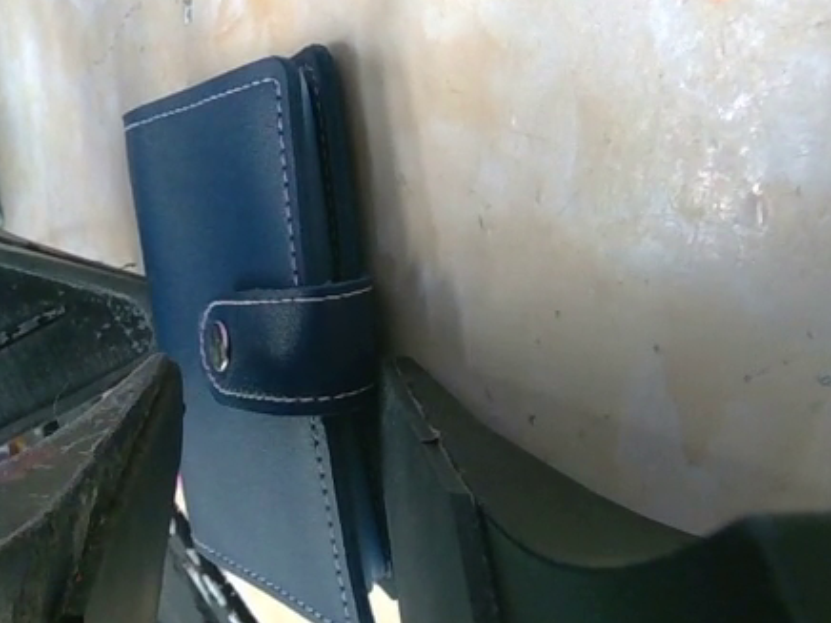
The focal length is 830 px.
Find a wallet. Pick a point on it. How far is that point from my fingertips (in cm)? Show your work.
Where the fingertips would meet: at (283, 369), depth ≈ 14.9 cm
Wallet: at (241, 143), depth ≈ 14.9 cm
Ahead = object depth − fingertip depth = 14.9 − 14.9 = 0.0 cm
Right of the fingertips ≈ -0.8 cm
Down from the fingertips ≈ -4.1 cm
Total distance = √(ahead² + right² + down²) = √(0.0² + (-0.8)² + (-4.1)²) = 4.2 cm
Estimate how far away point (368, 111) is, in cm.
14.6
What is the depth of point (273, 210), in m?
0.144
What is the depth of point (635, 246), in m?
0.103
